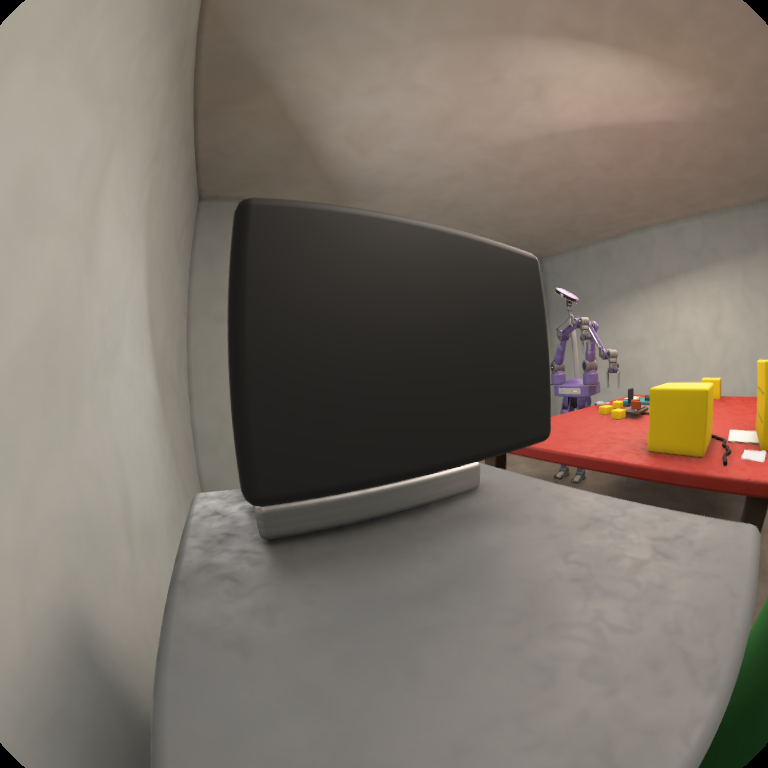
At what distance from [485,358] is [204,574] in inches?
15.07

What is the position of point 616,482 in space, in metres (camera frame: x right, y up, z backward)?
(2.075, -0.879, -2.204)

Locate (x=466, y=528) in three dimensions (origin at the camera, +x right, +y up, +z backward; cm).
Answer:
(10.6, -18.5, -36.8)

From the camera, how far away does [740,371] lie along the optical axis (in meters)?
2.04

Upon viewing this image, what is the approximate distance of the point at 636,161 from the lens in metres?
1.75

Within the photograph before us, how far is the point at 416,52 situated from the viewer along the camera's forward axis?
44.06 inches

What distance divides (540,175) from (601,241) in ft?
7.22

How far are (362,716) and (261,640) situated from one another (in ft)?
0.35

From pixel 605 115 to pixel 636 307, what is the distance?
291.6 centimetres

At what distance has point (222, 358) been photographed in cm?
264.0

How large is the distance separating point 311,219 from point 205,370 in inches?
110.51

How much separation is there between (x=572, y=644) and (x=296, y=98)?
258.2cm

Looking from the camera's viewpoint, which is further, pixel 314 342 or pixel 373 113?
pixel 373 113

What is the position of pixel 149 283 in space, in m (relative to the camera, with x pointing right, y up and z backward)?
(-1.172, 0.502, -1.226)

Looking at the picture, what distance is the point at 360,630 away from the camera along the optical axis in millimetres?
199

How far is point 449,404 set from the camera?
29.9 centimetres

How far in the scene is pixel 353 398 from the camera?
25.5 cm

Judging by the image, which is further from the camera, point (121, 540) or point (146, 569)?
point (146, 569)

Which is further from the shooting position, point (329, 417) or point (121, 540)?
point (121, 540)

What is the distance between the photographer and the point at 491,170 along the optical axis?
2416 millimetres

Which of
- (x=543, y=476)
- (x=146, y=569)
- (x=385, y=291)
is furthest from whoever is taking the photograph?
(x=543, y=476)

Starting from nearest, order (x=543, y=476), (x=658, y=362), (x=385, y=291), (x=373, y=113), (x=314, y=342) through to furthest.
(x=314, y=342) → (x=385, y=291) → (x=373, y=113) → (x=543, y=476) → (x=658, y=362)

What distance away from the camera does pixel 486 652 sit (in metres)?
0.16
